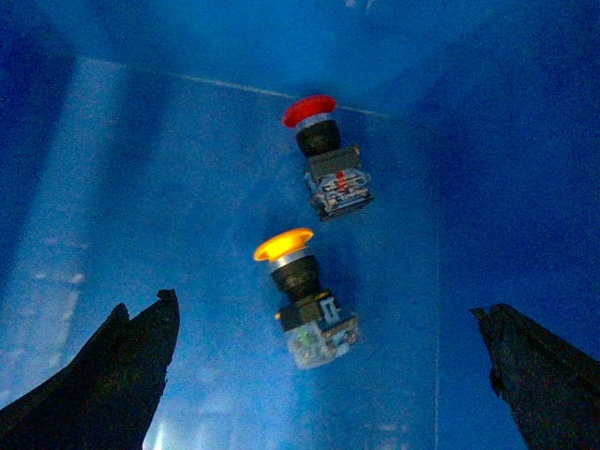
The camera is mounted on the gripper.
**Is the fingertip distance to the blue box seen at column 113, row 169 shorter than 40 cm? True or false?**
True

